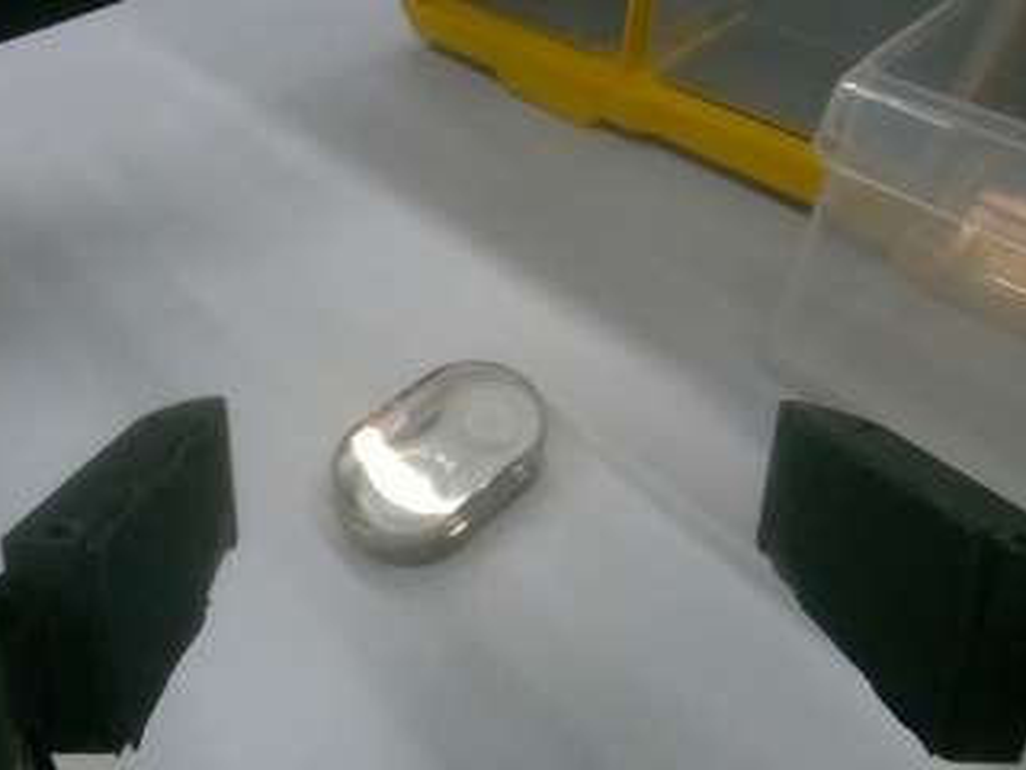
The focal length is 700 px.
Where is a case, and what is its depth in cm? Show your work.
Pixel: (440, 457)
Edge pixels: (347, 530), (534, 390)
Size in pixels = √((534 − 347)² + (530 − 390)²) = 234 px
Physical size ≈ 6.3 cm
Distance from the camera = focal length × physical size / size in pixels = 700 × 6.3 / 234 = 18.8 cm
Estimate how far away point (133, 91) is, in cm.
35.7
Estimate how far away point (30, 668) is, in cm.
6.4
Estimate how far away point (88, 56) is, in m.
0.386
